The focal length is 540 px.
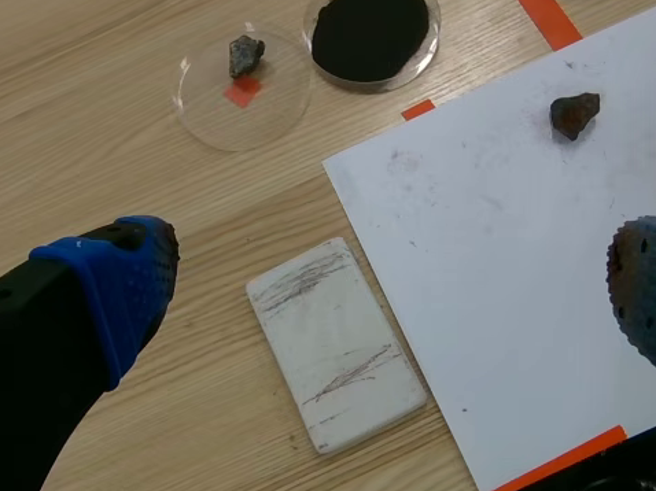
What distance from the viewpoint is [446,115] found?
0.327 meters

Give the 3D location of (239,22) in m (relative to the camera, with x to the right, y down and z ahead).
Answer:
(-0.061, -0.154, 0.375)

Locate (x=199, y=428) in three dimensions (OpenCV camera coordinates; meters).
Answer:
(-0.070, 0.100, 0.295)

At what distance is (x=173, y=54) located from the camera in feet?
1.233

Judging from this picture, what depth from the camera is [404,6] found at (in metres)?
0.353

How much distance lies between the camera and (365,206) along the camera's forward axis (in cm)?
31.8

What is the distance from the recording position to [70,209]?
35.2 cm

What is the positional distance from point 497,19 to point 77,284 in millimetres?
331

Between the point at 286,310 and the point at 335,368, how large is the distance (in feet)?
0.138

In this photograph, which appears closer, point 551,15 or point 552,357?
point 552,357

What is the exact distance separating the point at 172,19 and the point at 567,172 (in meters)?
0.286

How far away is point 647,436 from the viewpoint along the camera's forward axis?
25.5 centimetres

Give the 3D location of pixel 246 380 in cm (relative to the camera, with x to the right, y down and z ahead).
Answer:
(-4.5, 7.5, 29.9)

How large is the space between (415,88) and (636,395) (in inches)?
8.40

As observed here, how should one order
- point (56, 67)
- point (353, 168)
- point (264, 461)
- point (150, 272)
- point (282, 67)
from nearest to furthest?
point (150, 272)
point (264, 461)
point (353, 168)
point (282, 67)
point (56, 67)

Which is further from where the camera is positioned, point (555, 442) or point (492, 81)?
point (492, 81)

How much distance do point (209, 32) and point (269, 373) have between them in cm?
23.8

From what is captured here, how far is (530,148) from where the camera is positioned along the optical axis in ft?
1.021

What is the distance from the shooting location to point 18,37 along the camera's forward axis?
1.327 feet

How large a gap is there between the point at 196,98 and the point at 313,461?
23.9cm

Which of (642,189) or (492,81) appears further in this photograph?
(492,81)

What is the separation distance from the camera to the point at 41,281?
0.079 m

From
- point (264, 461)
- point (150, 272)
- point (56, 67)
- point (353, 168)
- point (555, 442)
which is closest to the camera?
point (150, 272)
